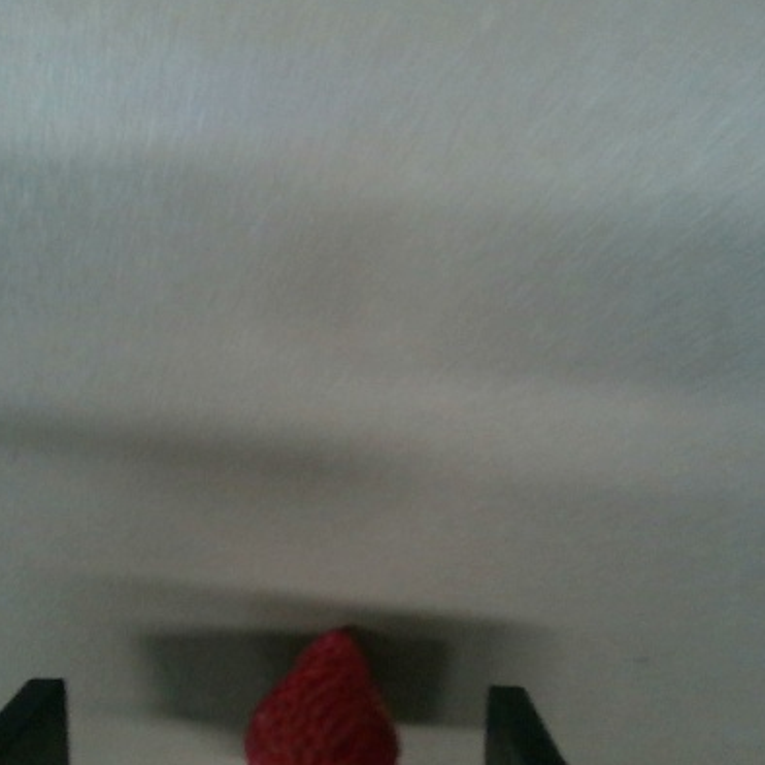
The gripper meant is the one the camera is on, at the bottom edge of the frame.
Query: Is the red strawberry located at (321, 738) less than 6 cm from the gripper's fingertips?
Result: Yes
